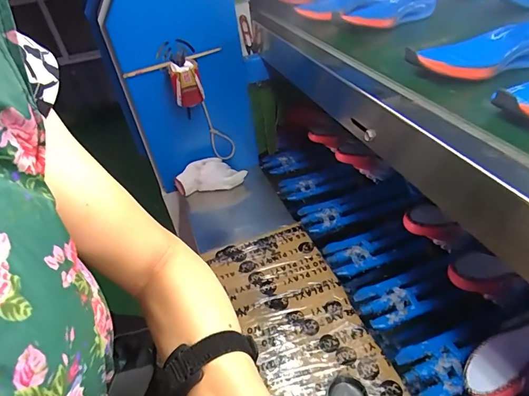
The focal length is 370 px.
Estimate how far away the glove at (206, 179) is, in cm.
100.0
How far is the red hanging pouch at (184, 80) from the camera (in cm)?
84.3
